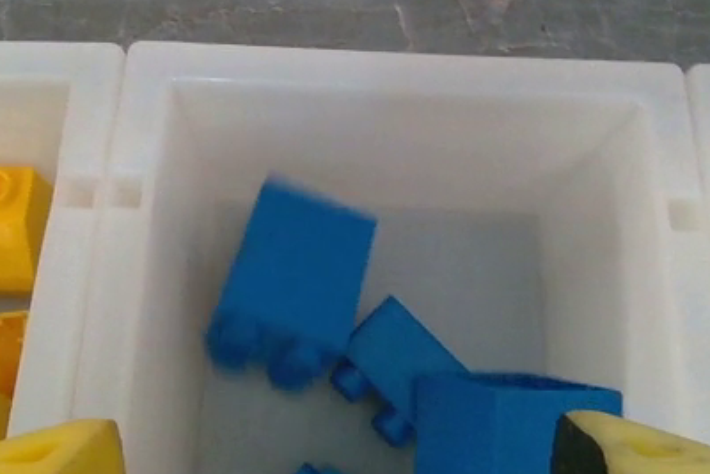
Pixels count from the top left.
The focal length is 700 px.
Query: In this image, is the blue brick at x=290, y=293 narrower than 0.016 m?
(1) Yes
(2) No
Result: 2
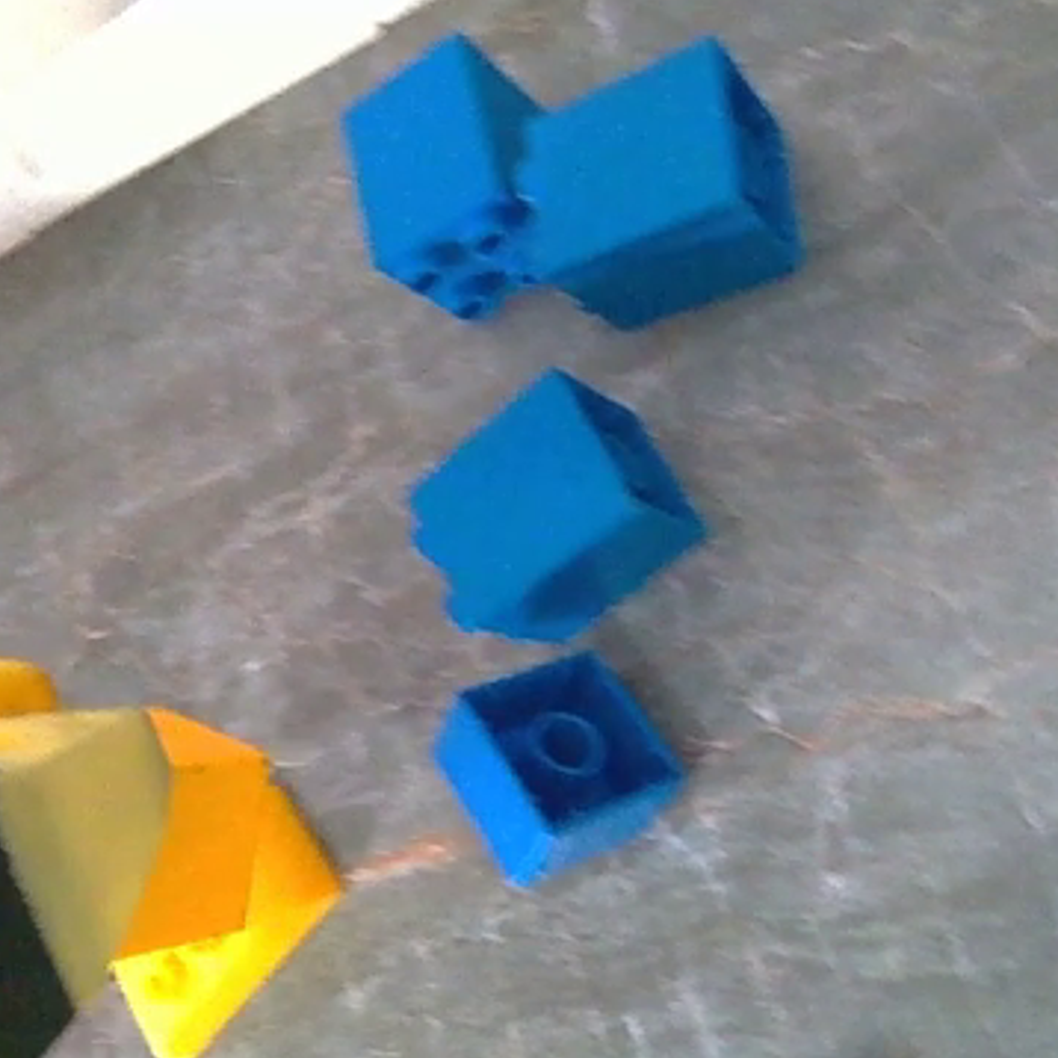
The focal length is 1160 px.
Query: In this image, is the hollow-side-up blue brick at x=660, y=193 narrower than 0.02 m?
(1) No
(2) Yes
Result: 1
